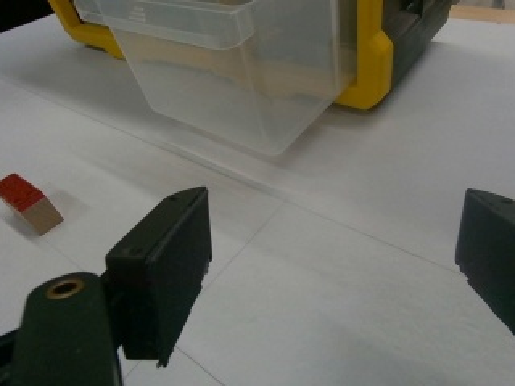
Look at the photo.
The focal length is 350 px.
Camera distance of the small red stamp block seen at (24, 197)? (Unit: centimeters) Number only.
19.3
